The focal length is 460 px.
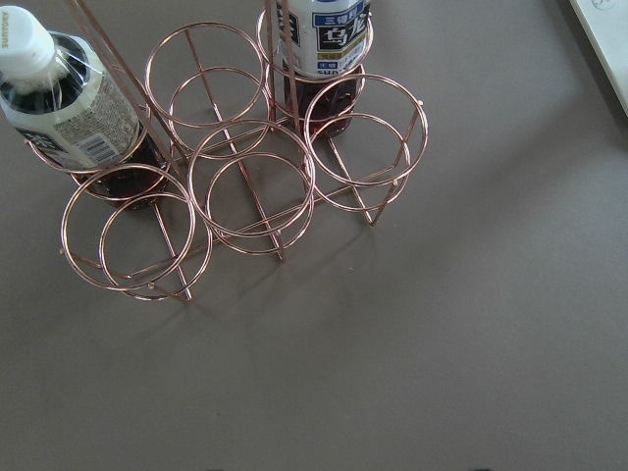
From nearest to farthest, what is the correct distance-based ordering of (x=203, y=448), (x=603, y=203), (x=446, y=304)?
(x=203, y=448), (x=446, y=304), (x=603, y=203)

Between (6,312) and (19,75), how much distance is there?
0.826 ft

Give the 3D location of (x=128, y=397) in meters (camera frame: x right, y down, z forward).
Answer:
(-0.157, 0.134, 0.384)

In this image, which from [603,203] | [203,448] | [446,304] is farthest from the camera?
[603,203]

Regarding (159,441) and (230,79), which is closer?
(159,441)

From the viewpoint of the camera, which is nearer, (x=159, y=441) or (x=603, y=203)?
(x=159, y=441)

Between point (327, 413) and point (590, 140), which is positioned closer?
point (327, 413)

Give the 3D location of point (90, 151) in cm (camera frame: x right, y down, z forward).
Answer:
(-14.6, -5.6, 29.7)

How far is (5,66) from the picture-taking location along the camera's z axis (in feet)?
0.75

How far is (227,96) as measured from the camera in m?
0.46

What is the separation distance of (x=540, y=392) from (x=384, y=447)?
0.467ft

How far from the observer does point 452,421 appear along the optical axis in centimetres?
38.3

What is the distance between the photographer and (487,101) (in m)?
0.46

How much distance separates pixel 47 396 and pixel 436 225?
371 mm

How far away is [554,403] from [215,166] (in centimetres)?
36.9

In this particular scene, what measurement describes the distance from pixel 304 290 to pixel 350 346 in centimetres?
6.3

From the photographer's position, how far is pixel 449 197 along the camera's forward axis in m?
0.43

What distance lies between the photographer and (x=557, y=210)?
43.1cm

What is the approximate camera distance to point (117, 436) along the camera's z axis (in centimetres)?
37.6

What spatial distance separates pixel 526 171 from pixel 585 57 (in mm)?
150

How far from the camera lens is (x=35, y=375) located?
1.269 feet

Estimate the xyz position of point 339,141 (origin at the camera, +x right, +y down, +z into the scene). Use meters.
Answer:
(0.024, -0.094, 0.446)

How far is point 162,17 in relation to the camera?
47.8cm
